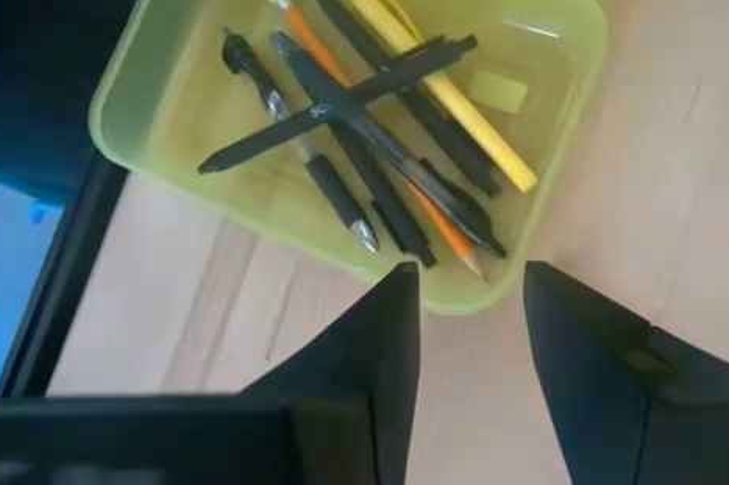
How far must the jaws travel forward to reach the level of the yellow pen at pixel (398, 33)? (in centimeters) 15.7 cm
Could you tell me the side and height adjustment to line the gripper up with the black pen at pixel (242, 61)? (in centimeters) Left 10.4 cm, up 3.4 cm
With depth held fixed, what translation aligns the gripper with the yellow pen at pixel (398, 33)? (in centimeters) Left 2.4 cm, up 4.8 cm
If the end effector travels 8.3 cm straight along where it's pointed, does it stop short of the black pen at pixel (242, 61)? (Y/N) Y
